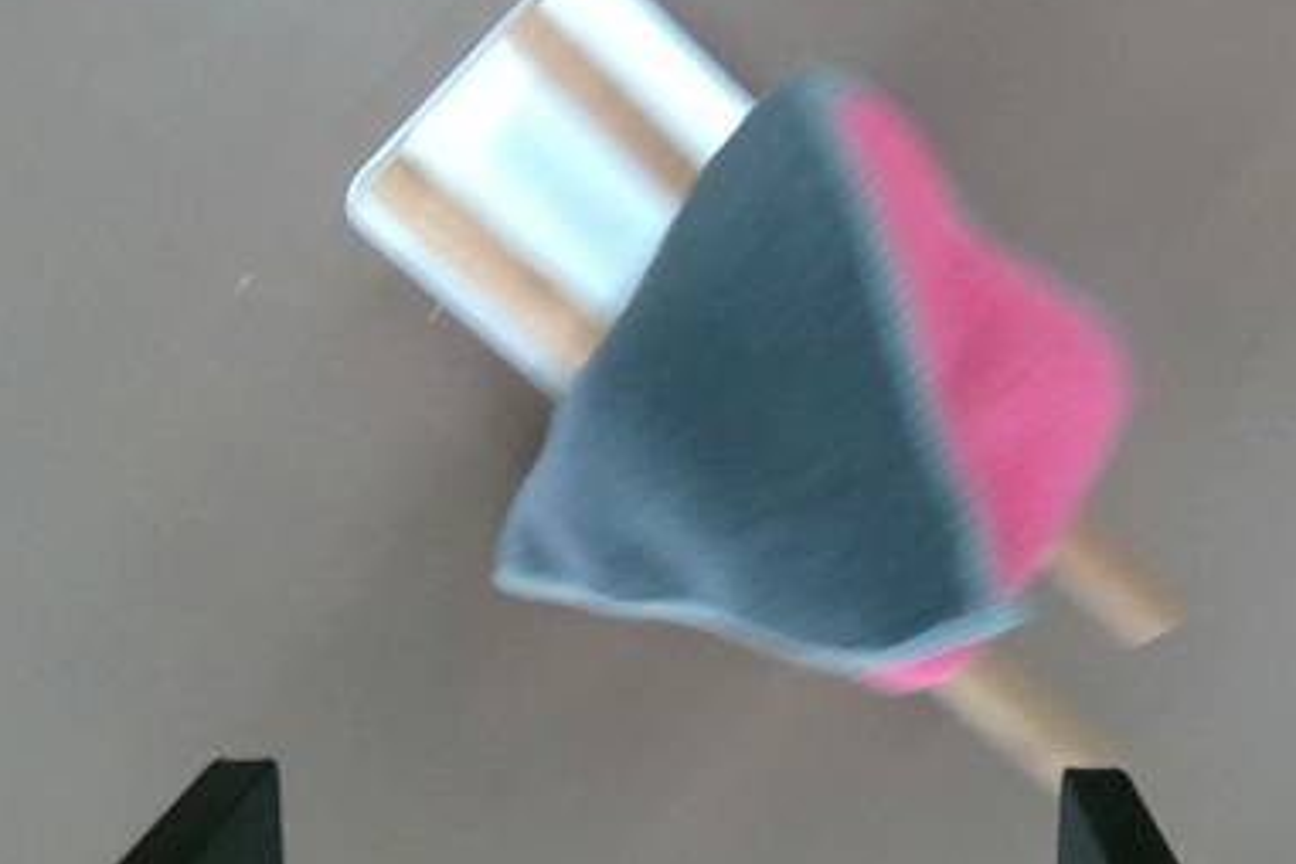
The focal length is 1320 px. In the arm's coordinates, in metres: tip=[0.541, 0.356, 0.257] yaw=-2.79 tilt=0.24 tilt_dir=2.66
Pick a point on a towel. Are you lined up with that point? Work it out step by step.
Towel: at (801, 420)
Where the gripper would land: (595, 289)
Error right in the picture ~ 0.042 m
Error up in the picture ~ -0.003 m
Picture right, in the arm's axes = (cos(yaw), sin(yaw)) = (cos(-2.79), sin(-2.79)) = (-0.939, -0.344)
Picture up, in the arm's axes = (-sin(yaw), cos(yaw)) = (0.344, -0.939)
Move = error right * picture right + error up * picture up = 0.042 * (-0.939, -0.344) + (-0.003) * (0.344, -0.939) = (-0.040, -0.012) m
New position = tip + move = (0.541, 0.356) + (-0.040, -0.012) = (0.501, 0.344) m
Length of the move = sqrt((-0.040)**2 + (-0.012)**2) = 0.042 m
Lined up (within 0.02 m)? 0.042 >= 0.02, so no
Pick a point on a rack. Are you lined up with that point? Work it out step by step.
Rack: at (481, 164)
Where the gripper would land: (595, 289)
Error right in the picture ~ -0.032 m
Error up in the picture ~ 0.041 m
Picture right, in the arm's axes = (cos(yaw), sin(yaw)) = (cos(-2.79), sin(-2.79)) = (-0.939, -0.344)
Picture up, in the arm's axes = (-sin(yaw), cos(yaw)) = (0.344, -0.939)
Move = error right * picture right + error up * picture up = -0.032 * (-0.939, -0.344) + 0.041 * (0.344, -0.939) = (0.044, -0.027) m
New position = tip + move = (0.541, 0.356) + (0.044, -0.027) = (0.585, 0.329) m
Length of the move = sqrt(0.044**2 + (-0.027)**2) = 0.052 m
Lined up (within 0.02 m)? 0.052 >= 0.02, so no
